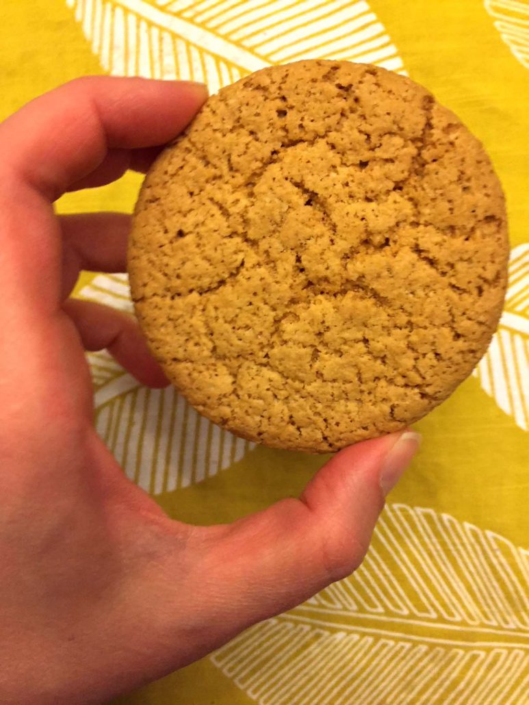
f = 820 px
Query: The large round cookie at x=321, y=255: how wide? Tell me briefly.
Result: Looks like 0.090 meters.
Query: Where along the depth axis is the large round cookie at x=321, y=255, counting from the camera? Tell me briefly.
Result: Close to 0.187 meters.
